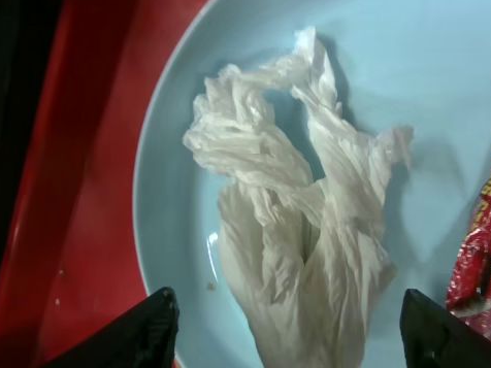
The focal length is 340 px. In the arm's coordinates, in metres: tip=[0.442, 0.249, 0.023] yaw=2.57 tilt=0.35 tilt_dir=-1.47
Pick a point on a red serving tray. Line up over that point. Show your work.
Red serving tray: at (70, 283)
Spot straight below the gripper: (288, 304)
Gap right in the image ~ -0.112 m
Gap up in the image ~ -0.022 m (measured parallel to the ground, though from here the point appears above the landing spot)
Image right, in the arm's axes = (cos(yaw), sin(yaw)) = (cos(2.57), sin(2.57)) = (-0.841, 0.541)
Image up, in the arm's axes = (-sin(yaw), cos(yaw)) = (-0.541, -0.841)
Move = gap right * image right + gap up * image up = -0.112 * (-0.841, 0.541) + (-0.022) * (-0.541, -0.841) = (0.106, -0.042) m
Target = tip + move = (0.442, 0.249) + (0.106, -0.042) = (0.548, 0.207) m
Length of the move = sqrt(0.106**2 + (-0.042)**2) = 0.114 m
Already lined up (within 0.02 m)? 0.114 >= 0.02, so no
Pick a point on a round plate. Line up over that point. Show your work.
Round plate: at (428, 53)
Spot straight below the gripper: (288, 304)
Gap right in the image ~ 0.036 m
Gap up in the image ~ 0.070 m
Image right, in the arm's axes = (cos(yaw), sin(yaw)) = (cos(2.57), sin(2.57)) = (-0.841, 0.541)
Image up, in the arm's axes = (-sin(yaw), cos(yaw)) = (-0.541, -0.841)
Move = gap right * image right + gap up * image up = 0.036 * (-0.841, 0.541) + 0.070 * (-0.541, -0.841) = (-0.068, -0.039) m
Target = tip + move = (0.442, 0.249) + (-0.068, -0.039) = (0.374, 0.210) m
Length of the move = sqrt((-0.068)**2 + (-0.039)**2) = 0.078 m
Already lined up (within 0.02 m)? 0.078 >= 0.02, so no
